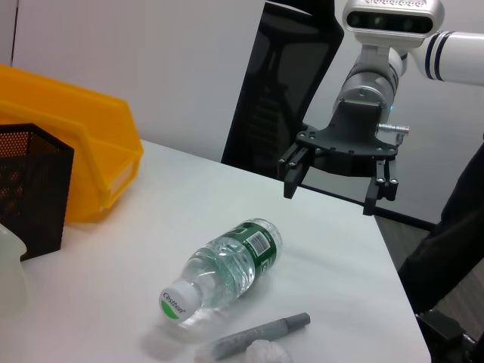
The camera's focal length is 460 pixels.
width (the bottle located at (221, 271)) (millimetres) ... 58
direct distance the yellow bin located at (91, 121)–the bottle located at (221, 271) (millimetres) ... 283
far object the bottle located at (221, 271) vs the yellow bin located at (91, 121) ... yellow bin
